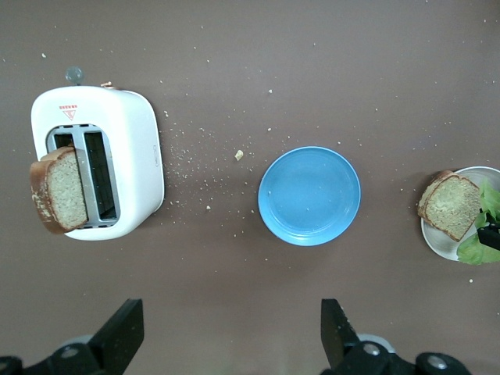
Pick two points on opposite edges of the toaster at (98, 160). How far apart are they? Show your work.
Physical size ≈ 21.5 cm
Opposite edges: (89, 86), (108, 238)
Apparent size = √((108 - 89)² + (238 - 86)²) = 153 px
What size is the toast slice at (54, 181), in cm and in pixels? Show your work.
Physical size ≈ 10.3 cm
Opposite edges: (49, 153), (65, 232)
Apparent size = √((65 - 49)² + (232 - 153)²) = 81 px
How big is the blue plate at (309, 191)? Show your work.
Physical size ≈ 19.8 cm
Opposite edges: (258, 196), (360, 196)
Apparent size = 360 - 258 = 102 px
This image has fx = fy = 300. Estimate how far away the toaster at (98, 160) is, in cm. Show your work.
Distance = focal length · physical size / apparent size = 300 · 21.5 / 153 = 42.2 cm
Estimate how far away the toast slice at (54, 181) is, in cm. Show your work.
Distance = focal length · physical size / apparent size = 300 · 10.3 / 81 = 38.1 cm
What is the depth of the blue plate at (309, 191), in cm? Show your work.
Distance = focal length · physical size / apparent size = 300 · 19.8 / 102 = 58.2 cm
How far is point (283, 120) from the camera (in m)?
0.570
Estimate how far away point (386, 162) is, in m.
0.592
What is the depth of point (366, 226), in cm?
62.3
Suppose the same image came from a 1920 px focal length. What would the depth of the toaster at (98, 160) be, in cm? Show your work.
Distance = focal length · physical size / apparent size = 1920 · 21.5 / 153 = 269.8 cm
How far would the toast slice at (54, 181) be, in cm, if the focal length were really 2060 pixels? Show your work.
Distance = focal length · physical size / apparent size = 2060 · 10.3 / 81 = 262.0 cm
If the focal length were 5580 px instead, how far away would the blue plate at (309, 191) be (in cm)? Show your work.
Distance = focal length · physical size / apparent size = 5580 · 19.8 / 102 = 1083.2 cm
